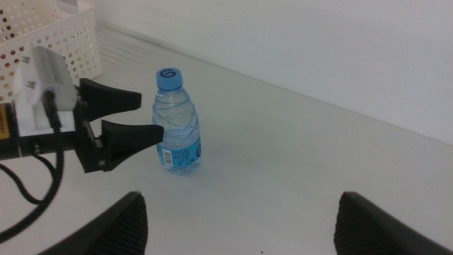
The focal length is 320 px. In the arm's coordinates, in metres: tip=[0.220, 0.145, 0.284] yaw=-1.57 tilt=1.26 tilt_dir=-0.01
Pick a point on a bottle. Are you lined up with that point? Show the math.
Bottle: at (175, 116)
Spot straight below the gripper: below the image
Gap right in the image ≈ -0.073 m
Gap up in the image ≈ 0.261 m
Image right, in the arm's axes = (cos(yaw), sin(yaw)) = (cos(-1.57), sin(-1.57)) = (0.001, -1.000)
Image up, in the arm's axes = (-sin(yaw), cos(yaw)) = (1.000, 0.001)
Move = gap right × image right + gap up × image up = -0.073 × (0.001, -1.000) + 0.261 × (1.000, 0.001) = (0.261, 0.073) m
Target = tip + move = (0.220, 0.145) + (0.261, 0.073) = (0.481, 0.218) m
Length of the move = √(0.261² + 0.073²) = 0.271 m
Lined up (within 0.02 m)? 0.271 ≥ 0.02, so no
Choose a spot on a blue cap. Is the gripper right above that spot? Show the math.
Blue cap: at (168, 76)
Spot straight below the gripper: below the image
Gap right in the image ≈ -0.077 m
Gap up in the image ≈ 0.272 m
Image right, in the arm's axes = (cos(yaw), sin(yaw)) = (cos(-1.57), sin(-1.57)) = (0.001, -1.000)
Image up, in the arm's axes = (-sin(yaw), cos(yaw)) = (1.000, 0.001)
Move = gap right × image right + gap up × image up = -0.077 × (0.001, -1.000) + 0.272 × (1.000, 0.001) = (0.272, 0.077) m
Target = tip + move = (0.220, 0.145) + (0.272, 0.077) = (0.492, 0.222) m
Length of the move = √(0.272² + 0.077²) = 0.283 m
Lined up (within 0.02 m)? 0.283 ≥ 0.02, so no
